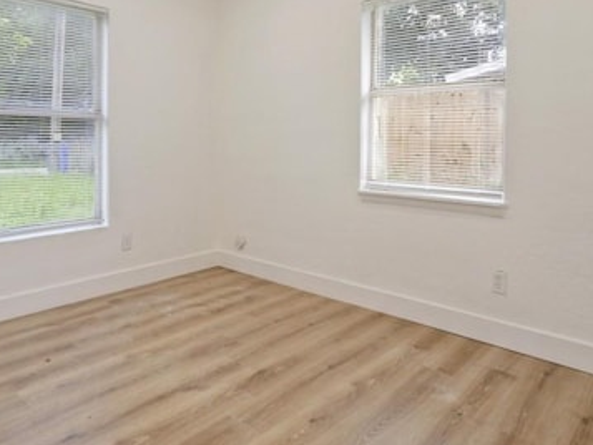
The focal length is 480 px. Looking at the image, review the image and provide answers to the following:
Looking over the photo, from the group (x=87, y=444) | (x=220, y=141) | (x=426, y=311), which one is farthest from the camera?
(x=220, y=141)

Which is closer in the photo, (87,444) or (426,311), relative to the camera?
(87,444)

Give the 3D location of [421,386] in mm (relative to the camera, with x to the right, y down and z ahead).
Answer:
(606, 780, 2522)

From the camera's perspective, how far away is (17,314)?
3235 millimetres

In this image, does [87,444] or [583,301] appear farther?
[583,301]

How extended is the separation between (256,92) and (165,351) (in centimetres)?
224

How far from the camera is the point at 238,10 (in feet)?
13.3

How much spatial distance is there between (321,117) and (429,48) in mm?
952

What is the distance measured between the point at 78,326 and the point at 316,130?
7.05ft

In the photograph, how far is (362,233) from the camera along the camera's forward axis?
3.52 m

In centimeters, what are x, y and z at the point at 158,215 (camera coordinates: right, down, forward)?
(-118, -8, 405)

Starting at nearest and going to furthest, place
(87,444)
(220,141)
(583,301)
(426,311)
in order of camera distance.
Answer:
(87,444), (583,301), (426,311), (220,141)

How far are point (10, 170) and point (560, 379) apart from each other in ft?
11.5

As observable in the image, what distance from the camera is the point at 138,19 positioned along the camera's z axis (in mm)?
3605

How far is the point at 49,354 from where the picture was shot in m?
2.74

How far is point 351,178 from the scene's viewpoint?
3.53 meters

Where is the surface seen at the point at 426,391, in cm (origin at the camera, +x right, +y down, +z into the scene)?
(62, 79, 248)

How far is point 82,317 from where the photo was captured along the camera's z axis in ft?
10.7

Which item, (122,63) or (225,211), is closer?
(122,63)

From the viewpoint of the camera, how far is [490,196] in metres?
2.95

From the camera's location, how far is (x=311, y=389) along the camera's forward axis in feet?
8.04

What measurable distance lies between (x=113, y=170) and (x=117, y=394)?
6.16 feet

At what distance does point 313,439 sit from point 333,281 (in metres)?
1.72
